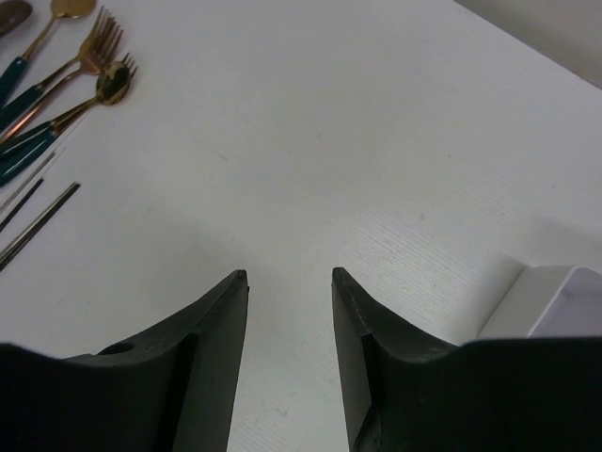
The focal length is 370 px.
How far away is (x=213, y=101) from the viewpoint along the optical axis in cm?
37.8

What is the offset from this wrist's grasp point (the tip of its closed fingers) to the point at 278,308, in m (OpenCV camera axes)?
(-0.018, 0.057, 0.206)

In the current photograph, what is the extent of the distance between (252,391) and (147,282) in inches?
5.74

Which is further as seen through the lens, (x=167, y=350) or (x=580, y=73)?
(x=580, y=73)

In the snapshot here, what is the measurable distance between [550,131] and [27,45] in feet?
1.795

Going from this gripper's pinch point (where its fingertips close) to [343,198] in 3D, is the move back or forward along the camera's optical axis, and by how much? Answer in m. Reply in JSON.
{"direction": "forward", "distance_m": 0.214}

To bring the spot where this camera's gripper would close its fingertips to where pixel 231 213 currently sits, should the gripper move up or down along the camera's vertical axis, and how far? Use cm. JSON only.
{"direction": "up", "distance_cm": 3.4}

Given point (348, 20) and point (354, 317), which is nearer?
point (354, 317)

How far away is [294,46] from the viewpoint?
0.381m

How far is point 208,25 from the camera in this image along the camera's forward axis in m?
0.387

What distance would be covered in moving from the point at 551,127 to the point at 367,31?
0.208 metres

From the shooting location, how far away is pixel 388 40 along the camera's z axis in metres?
0.378

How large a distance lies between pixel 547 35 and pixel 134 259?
46.9cm

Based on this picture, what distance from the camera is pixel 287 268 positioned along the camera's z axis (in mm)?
358

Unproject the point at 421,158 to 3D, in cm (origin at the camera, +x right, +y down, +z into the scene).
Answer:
(11.7, -6.9, 36.5)

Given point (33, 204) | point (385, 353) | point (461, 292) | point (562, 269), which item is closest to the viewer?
point (385, 353)

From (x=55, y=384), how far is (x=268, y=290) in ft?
1.051

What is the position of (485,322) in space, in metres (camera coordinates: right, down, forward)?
(0.172, 0.088, 0.347)

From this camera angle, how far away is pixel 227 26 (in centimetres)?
38.6

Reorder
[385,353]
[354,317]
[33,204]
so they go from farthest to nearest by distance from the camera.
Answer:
[33,204], [354,317], [385,353]

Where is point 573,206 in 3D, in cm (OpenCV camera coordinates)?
(26.1, -2.1, 35.5)

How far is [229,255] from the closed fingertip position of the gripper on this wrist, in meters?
0.222

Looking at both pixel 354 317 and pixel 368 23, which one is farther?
pixel 368 23

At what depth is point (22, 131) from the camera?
0.382m

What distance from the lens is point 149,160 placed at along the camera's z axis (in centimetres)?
37.4

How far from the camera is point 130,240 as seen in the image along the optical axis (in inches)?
14.42

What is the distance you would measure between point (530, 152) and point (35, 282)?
0.507 m
